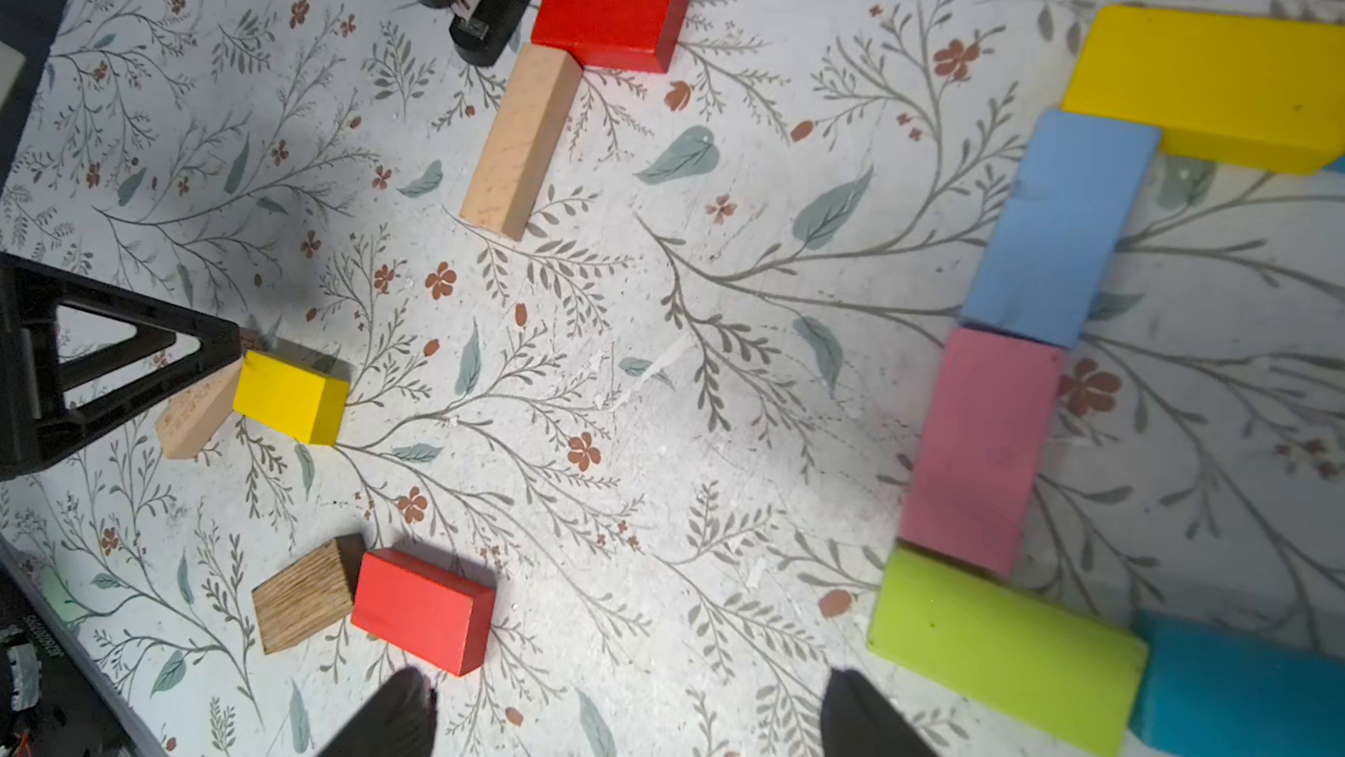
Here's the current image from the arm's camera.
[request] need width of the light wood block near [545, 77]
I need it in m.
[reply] 0.028 m
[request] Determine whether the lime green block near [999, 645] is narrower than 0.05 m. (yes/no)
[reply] yes
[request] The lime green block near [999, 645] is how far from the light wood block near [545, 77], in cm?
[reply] 24.3 cm
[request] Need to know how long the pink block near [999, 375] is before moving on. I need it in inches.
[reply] 2.4 in
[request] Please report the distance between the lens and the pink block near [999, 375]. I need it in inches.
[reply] 6.4 in
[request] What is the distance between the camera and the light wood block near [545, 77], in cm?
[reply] 23.8 cm
